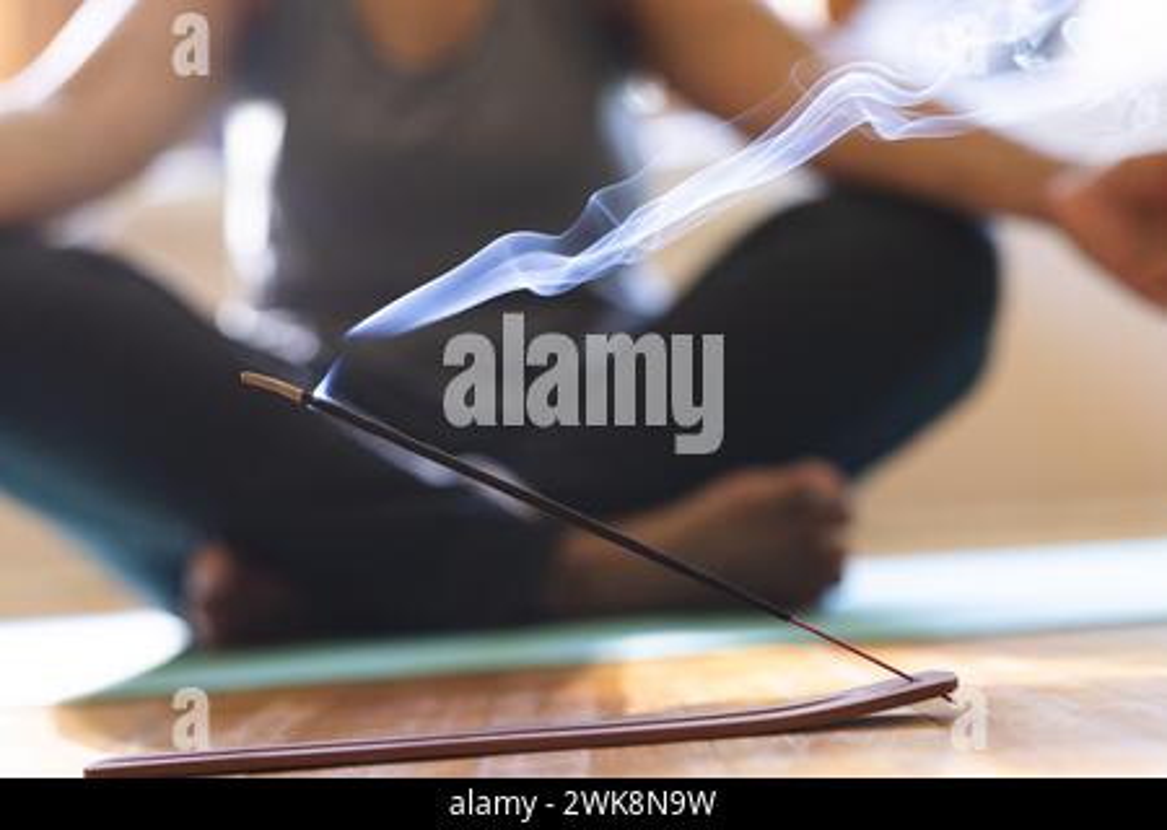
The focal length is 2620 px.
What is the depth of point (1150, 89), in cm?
87.0
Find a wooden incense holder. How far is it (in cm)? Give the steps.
Position in the image: (545, 732)
Opposite edges: (86, 771), (950, 678)
Size in the image = sqrt((950 - 86)^2 + (771 - 678)^2) = 869 px
Physical size ≈ 23.5 cm
Distance = focal length * physical size / size in the image = 2620 * 23.5 / 869 = 70.9 cm
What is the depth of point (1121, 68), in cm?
88.2
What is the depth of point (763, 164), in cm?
78.9
